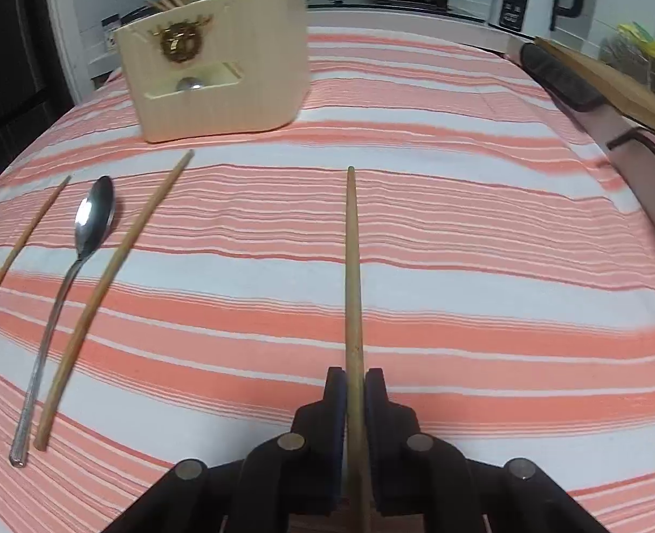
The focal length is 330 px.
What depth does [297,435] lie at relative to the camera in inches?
2.99

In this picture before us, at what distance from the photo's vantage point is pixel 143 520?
0.05 m

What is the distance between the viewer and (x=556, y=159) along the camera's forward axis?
0.22 m

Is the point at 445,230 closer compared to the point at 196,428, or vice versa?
the point at 196,428

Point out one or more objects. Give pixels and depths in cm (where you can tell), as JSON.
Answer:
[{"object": "spoon", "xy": [81, 251], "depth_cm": 18.0}, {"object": "wooden board", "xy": [628, 88]}]

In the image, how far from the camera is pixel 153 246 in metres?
0.18

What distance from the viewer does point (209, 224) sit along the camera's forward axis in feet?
0.62

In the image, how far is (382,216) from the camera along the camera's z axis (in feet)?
0.61

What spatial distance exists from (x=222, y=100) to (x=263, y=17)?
0.256ft

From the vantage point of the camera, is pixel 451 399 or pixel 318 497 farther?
pixel 451 399

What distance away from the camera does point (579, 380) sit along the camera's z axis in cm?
11.1

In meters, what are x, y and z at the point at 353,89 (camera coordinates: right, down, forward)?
(0.025, -0.188, 0.315)

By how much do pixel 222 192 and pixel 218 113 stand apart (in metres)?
0.09

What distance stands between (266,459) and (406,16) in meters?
0.69

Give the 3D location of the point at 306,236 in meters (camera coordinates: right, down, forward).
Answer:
(-0.011, -0.016, 0.178)

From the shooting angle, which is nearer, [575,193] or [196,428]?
[196,428]

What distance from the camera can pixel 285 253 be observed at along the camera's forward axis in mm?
171

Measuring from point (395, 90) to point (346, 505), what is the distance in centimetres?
35.5
